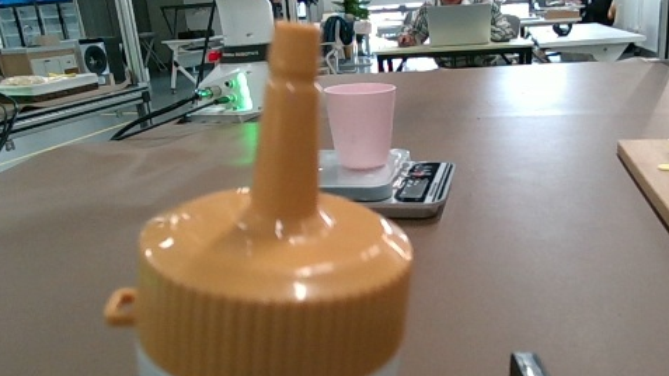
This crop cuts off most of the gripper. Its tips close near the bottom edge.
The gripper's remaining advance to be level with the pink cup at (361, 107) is 39.6 cm.
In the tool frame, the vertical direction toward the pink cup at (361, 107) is up.
